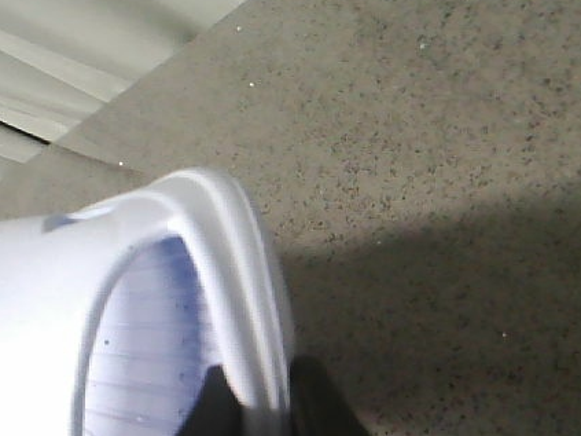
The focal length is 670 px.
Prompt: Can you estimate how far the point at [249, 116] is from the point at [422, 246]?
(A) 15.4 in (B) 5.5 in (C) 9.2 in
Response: C

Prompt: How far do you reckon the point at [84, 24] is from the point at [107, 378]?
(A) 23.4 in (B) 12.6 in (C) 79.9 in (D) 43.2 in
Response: A

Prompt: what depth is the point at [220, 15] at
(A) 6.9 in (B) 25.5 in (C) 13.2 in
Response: B

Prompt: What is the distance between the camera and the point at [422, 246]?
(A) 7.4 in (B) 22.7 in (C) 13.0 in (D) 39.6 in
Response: C

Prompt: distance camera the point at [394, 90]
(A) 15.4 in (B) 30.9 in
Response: A

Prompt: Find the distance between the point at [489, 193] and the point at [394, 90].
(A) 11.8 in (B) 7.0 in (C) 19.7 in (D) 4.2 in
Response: D

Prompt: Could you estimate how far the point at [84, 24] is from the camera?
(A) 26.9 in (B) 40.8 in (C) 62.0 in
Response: A

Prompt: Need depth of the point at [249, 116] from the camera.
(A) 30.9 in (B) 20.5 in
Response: B

